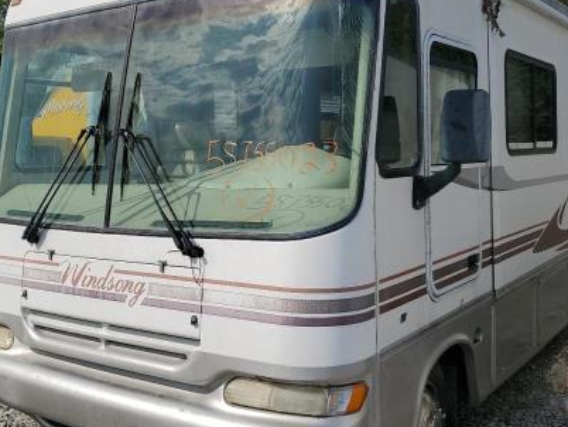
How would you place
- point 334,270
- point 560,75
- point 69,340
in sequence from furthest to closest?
point 560,75 → point 69,340 → point 334,270

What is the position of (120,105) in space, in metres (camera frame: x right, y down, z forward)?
(-0.77, -0.51, 3.19)

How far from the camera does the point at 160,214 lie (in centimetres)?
294

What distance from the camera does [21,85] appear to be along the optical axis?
370 centimetres

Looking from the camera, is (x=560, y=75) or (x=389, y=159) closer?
(x=389, y=159)

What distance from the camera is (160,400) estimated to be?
2.91 meters

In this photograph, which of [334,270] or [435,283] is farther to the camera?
[435,283]

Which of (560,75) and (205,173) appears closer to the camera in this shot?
(205,173)

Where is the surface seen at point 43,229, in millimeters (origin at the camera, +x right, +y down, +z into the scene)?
(-1165, 79, 3276)

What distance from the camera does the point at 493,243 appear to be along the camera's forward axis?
13.4ft

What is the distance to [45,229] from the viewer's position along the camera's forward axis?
129 inches

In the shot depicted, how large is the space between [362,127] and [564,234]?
3342 mm

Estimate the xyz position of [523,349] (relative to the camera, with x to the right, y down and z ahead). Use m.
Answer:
(1.56, 0.89, 4.66)

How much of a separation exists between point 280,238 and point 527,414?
283 cm

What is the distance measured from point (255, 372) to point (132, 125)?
126cm

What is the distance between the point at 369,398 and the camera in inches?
109

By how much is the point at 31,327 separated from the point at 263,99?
163 cm

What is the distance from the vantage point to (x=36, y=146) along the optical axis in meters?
3.59

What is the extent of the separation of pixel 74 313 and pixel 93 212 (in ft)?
1.54

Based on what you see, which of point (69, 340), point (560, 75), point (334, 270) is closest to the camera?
point (334, 270)

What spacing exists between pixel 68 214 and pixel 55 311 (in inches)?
18.3

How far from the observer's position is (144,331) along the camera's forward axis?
2958 mm

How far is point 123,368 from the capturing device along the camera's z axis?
303 centimetres
